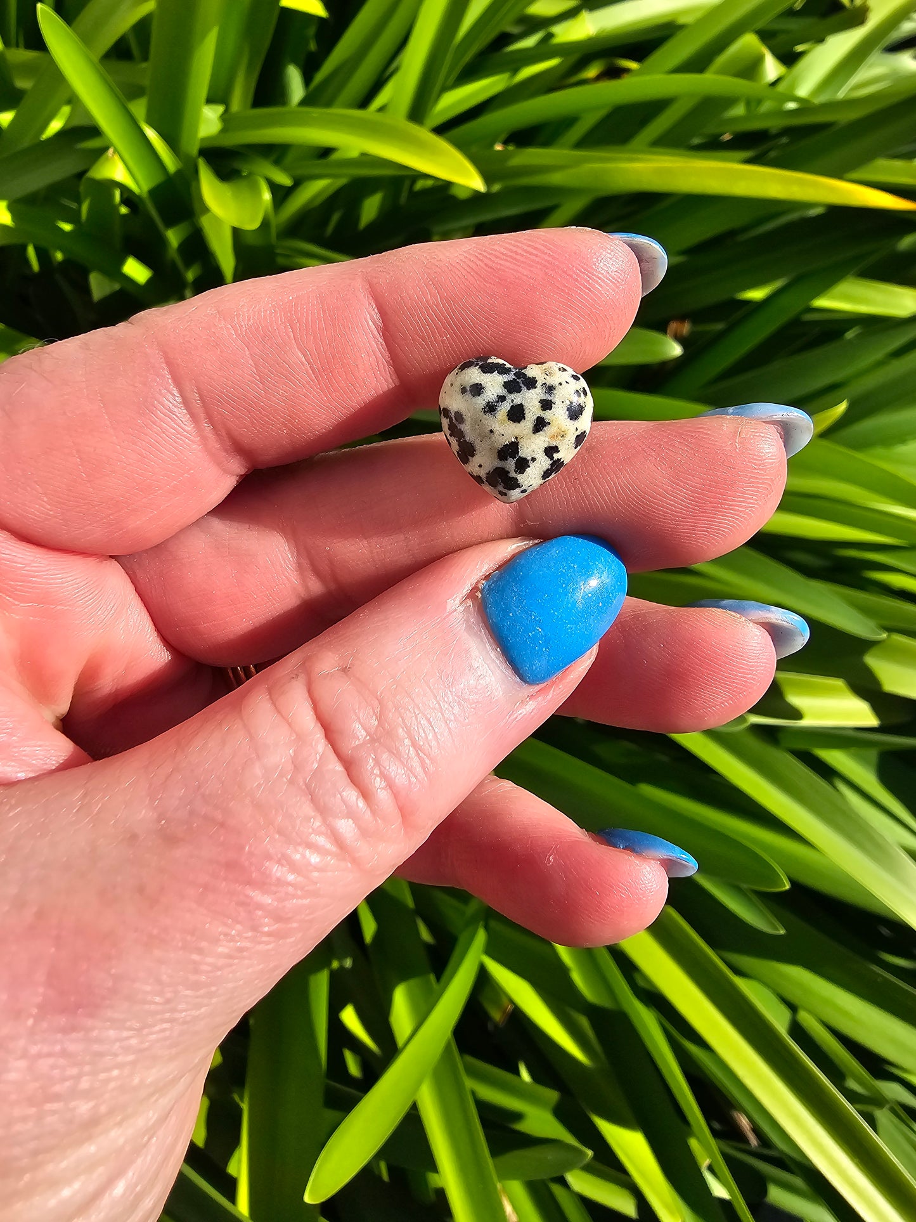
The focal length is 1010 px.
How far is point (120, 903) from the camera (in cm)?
8.3
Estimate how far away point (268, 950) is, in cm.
8.9
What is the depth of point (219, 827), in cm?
8.6
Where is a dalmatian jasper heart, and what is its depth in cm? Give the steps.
Location: (515, 422)
Edges: (441, 419), (590, 424)
Size in the image = √((590 - 441)² + (424 - 419)²) = 149 px
Real size ≈ 1.5 cm
Distance = focal length × real size / size in the image = 1010 × 1.5 / 149 = 10.2 cm
